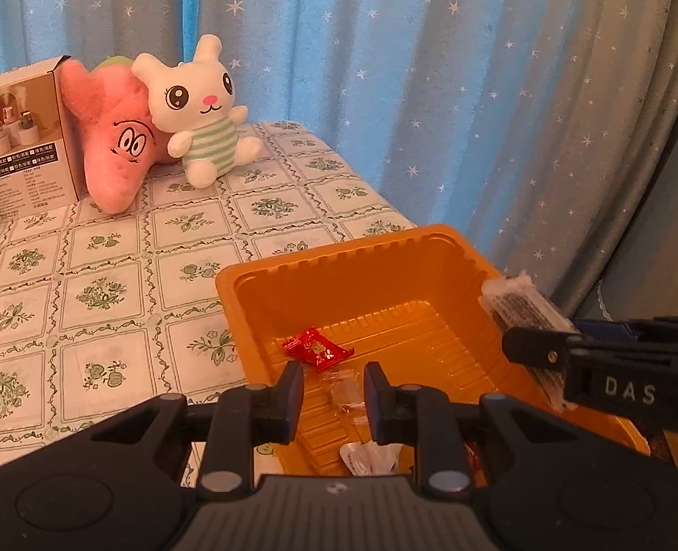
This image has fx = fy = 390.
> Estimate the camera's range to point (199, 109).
Approx. 41.6 centimetres.
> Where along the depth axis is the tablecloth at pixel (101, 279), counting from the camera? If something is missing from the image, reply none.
Approx. 33.1 centimetres.
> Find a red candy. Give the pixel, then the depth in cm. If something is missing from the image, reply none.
(317, 350), 28.9 centimetres
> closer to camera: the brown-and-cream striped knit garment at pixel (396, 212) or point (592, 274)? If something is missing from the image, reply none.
none
